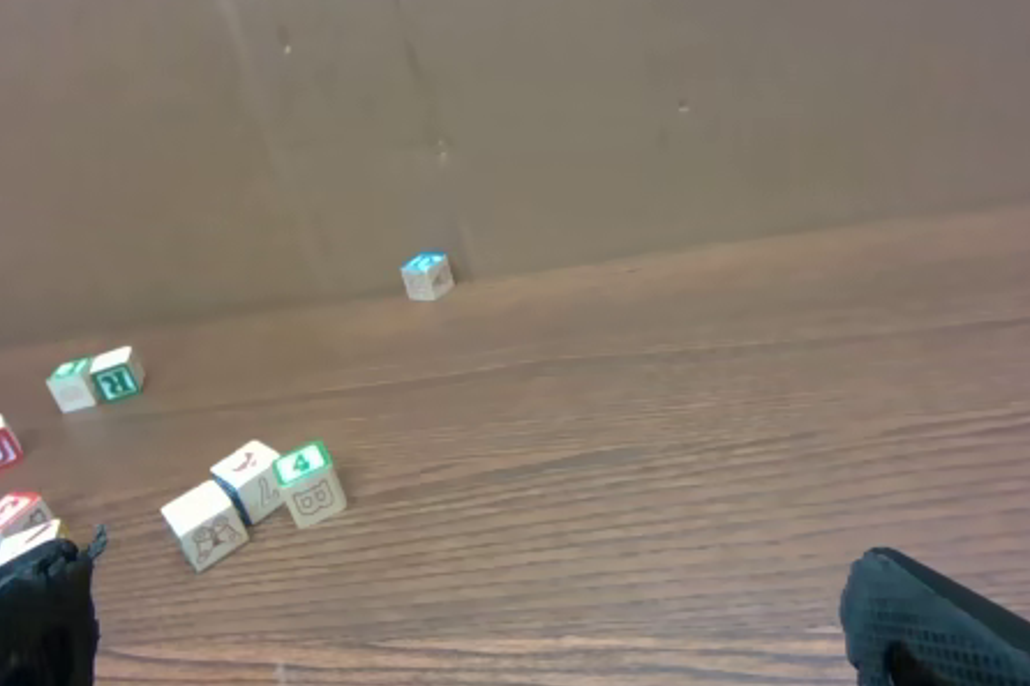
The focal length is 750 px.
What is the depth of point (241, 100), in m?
0.622
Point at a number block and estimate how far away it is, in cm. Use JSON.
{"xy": [305, 476], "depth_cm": 39.5}
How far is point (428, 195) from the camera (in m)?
0.629
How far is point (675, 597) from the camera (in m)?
0.308
